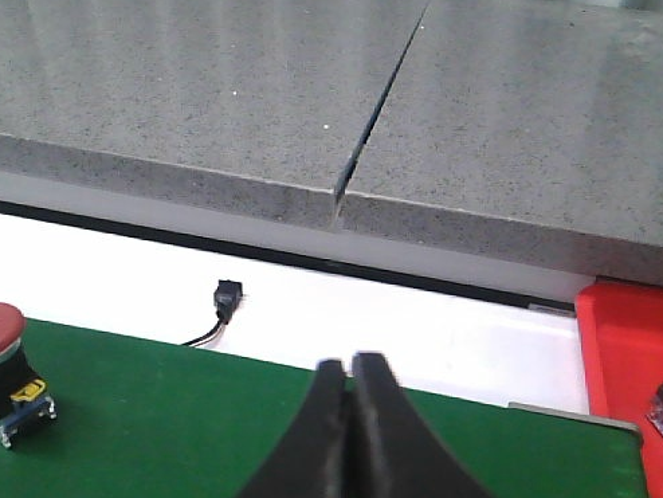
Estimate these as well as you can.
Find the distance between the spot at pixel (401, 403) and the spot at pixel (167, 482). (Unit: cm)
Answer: 29.8 centimetres
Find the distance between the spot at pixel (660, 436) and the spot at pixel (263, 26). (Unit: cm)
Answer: 63.4 centimetres
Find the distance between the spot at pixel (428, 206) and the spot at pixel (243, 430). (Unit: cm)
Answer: 23.6 centimetres
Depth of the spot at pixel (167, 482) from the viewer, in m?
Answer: 0.357 metres
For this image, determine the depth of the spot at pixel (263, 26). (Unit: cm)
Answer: 83.0 centimetres
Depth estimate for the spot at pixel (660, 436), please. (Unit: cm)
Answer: 46.9 centimetres
